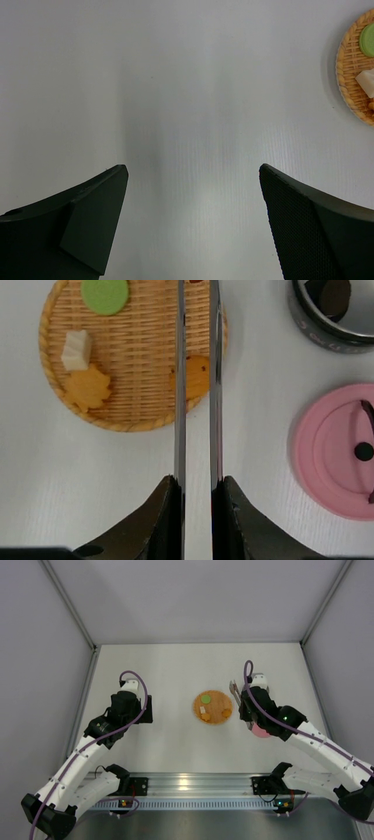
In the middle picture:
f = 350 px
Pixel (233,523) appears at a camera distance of 92 millimeters.
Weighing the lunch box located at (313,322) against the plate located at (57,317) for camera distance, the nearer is the lunch box.
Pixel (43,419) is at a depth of 355 millimeters.
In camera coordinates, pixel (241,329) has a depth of 330 millimeters.
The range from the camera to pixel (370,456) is 289 millimeters.
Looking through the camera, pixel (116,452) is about 343 millimeters away.
